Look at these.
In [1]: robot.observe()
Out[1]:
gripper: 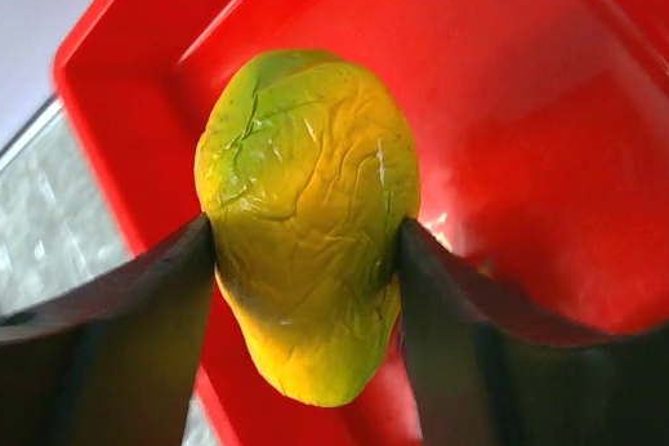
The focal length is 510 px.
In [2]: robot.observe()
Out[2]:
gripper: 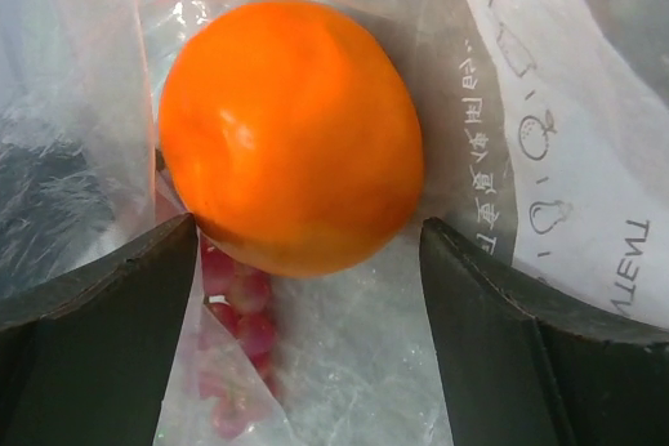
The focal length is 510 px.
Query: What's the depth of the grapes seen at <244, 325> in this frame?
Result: It's 22.2 centimetres away.
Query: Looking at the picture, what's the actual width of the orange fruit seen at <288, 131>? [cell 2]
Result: Approximately 7.0 centimetres.
